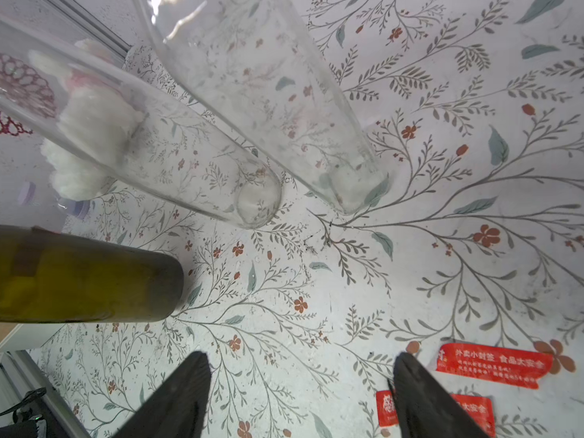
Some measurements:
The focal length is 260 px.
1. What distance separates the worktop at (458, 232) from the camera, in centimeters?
about 20.1 centimeters
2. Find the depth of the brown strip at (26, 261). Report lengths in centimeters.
about 22.2 centimeters
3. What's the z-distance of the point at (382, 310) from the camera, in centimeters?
about 21.7 centimeters
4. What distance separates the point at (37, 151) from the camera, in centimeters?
about 64.5 centimeters
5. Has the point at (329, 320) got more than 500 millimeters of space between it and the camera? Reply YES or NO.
NO
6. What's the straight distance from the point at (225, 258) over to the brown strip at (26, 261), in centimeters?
about 17.2 centimeters
